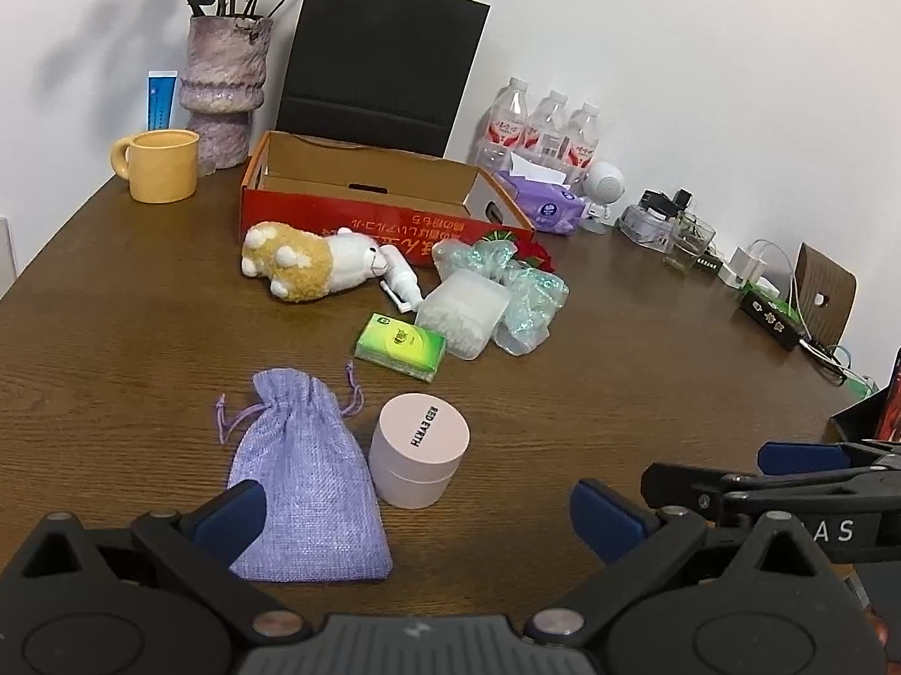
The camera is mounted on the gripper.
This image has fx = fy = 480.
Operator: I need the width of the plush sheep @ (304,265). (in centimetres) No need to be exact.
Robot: 6 cm
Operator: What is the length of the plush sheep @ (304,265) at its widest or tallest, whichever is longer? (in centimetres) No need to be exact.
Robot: 14 cm
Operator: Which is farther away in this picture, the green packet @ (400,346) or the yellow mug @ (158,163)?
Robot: The yellow mug
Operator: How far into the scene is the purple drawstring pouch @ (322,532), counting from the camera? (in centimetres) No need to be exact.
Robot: 25 cm
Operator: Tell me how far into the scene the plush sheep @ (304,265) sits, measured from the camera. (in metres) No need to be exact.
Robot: 0.40 m
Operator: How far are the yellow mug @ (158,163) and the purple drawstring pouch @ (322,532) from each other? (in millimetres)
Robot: 491 mm
